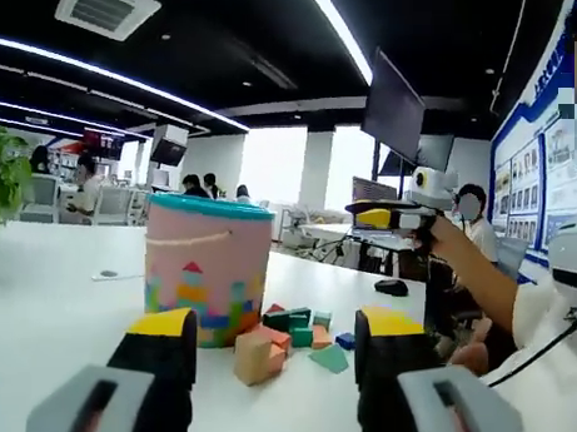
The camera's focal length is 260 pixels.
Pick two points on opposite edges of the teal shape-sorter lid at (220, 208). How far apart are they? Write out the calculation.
True size ≈ 17.2 cm
Edges: (150, 199), (273, 215)
Size in pixels = √((273 - 150)² + (215 - 199)²) = 124 px
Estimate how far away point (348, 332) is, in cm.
41.5
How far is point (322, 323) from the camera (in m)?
0.416
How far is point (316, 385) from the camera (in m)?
0.261
